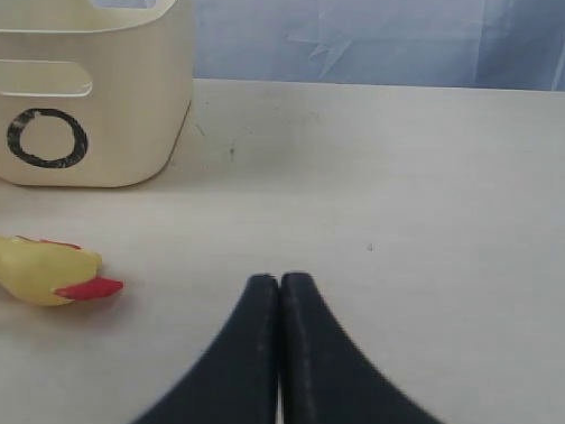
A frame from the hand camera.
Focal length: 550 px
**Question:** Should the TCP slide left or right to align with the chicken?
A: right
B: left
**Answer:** B

